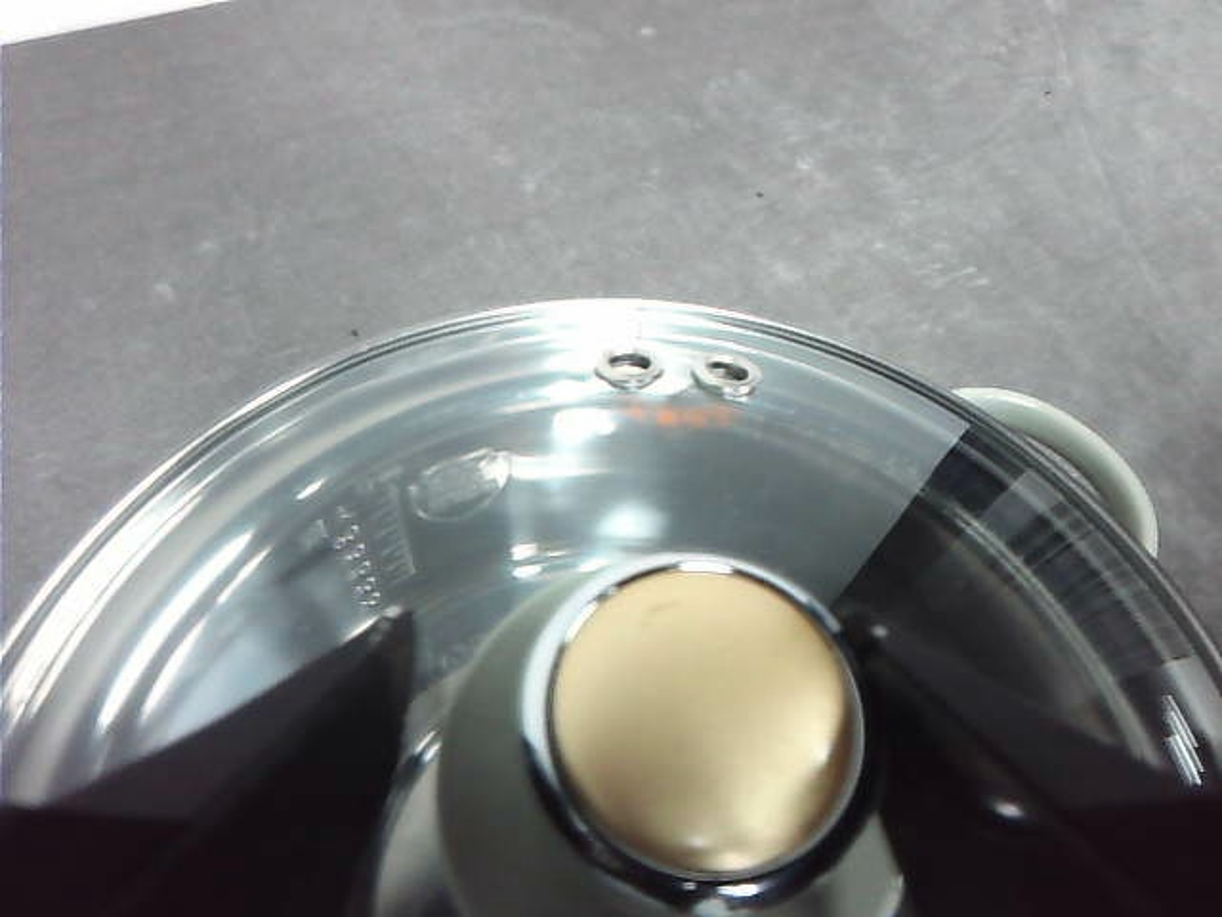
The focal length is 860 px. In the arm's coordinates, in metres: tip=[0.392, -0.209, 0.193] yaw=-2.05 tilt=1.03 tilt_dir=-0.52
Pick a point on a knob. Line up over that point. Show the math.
Knob: pixel (703, 725)
Going straight down, the gripper lands at: (625, 635)
Error right in the picture ≈ 0.009 m
Error up in the picture ≈ -0.020 m
Picture right, in the arm's axes = (cos(yaw), sin(yaw)) = (cos(-2.05), sin(-2.05)) = (-0.461, -0.887)
Picture up, in the arm's axes = (-sin(yaw), cos(yaw)) = (0.887, -0.461)
Move = error right * picture right + error up * picture up = 0.009 * (-0.461, -0.887) + (-0.020) * (0.887, -0.461) = (-0.022, 0.001) m
Goal = tip + move = (0.392, -0.209) + (-0.022, 0.001) = (0.370, -0.208) m
Distance to move = sqrt((-0.022)^2 + 0.001^2) = 0.022 m
Already lined up (within 0.02 m)? 0.022 >= 0.02, so no
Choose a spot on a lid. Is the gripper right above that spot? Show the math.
Lid: pixel (478, 514)
Going straight down, the gripper lands at: (625, 635)
Error right in the picture ≈ -0.032 m
Error up in the picture ≈ 0.059 m
Picture right, in the arm's axes = (cos(yaw), sin(yaw)) = (cos(-2.05), sin(-2.05)) = (-0.461, -0.887)
Picture up, in the arm's axes = (-sin(yaw), cos(yaw)) = (0.887, -0.461)
Move = error right * picture right + error up * picture up = -0.032 * (-0.461, -0.887) + 0.059 * (0.887, -0.461) = (0.067, 0.001) m
Goal = tip + move = (0.392, -0.209) + (0.067, 0.001) = (0.459, -0.208) m
Distance to move = sqrt(0.067^2 + 0.001^2) = 0.067 m
Lined up (within 0.02 m)? 0.067 >= 0.02, so no
